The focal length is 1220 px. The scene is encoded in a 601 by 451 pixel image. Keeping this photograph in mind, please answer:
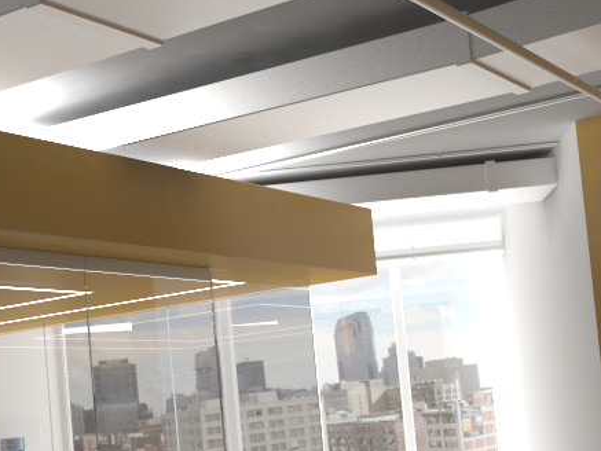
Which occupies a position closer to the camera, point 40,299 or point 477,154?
point 40,299

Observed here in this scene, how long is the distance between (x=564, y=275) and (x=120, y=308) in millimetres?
5409

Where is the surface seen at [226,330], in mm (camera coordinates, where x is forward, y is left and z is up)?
(11171, 683, -967)

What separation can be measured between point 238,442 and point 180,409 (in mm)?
884

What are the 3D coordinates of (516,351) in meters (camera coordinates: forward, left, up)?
(17.02, -3.00, -1.76)

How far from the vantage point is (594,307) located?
38.9ft

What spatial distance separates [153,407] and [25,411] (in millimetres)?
1510

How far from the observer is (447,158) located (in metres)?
13.3

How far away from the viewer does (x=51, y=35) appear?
6.98m

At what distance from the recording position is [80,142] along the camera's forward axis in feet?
31.7

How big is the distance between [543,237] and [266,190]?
14.4 ft

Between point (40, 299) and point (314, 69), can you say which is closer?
point (314, 69)

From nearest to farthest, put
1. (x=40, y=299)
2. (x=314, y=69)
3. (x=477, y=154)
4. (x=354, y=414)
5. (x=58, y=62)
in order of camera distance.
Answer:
1. (x=58, y=62)
2. (x=314, y=69)
3. (x=40, y=299)
4. (x=477, y=154)
5. (x=354, y=414)

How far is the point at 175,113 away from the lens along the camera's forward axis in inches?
361

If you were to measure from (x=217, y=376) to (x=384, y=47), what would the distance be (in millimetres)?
3901

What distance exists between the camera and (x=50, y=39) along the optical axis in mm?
7045

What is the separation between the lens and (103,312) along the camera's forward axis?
9769mm

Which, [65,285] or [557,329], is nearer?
[65,285]

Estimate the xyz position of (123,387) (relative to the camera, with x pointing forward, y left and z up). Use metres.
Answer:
(9.82, 1.45, -1.31)

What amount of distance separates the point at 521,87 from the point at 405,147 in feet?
13.0

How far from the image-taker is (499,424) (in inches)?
761

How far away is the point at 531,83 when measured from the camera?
8.68 metres

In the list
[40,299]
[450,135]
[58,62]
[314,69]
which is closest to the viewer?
[58,62]
